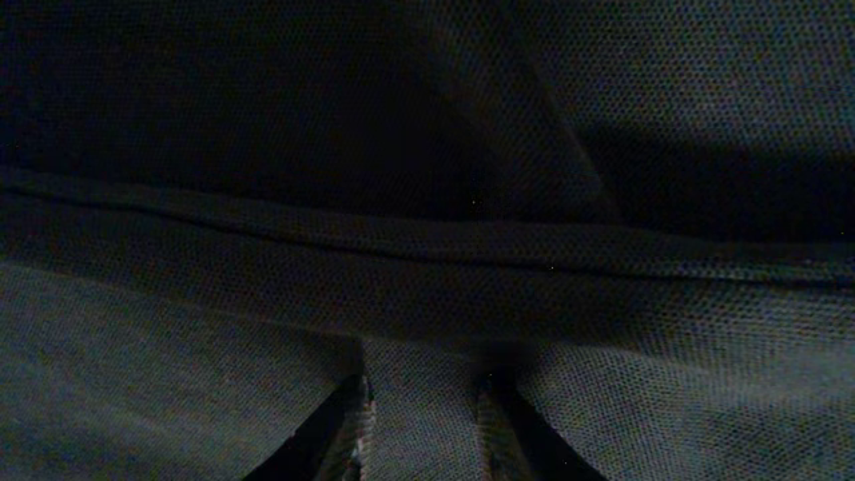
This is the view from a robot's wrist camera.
### What's the spacing between the jaw tips and the garment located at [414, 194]? Round it.
0.05 meters

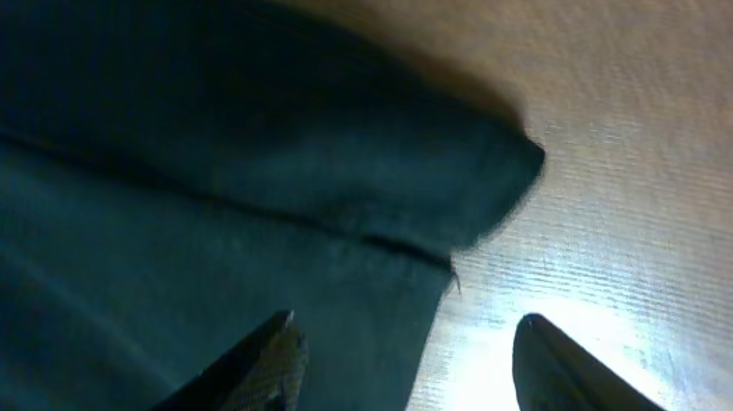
### What's the spacing between the jaw tips and the garment located at [225, 175]? Round it.
0.11 meters

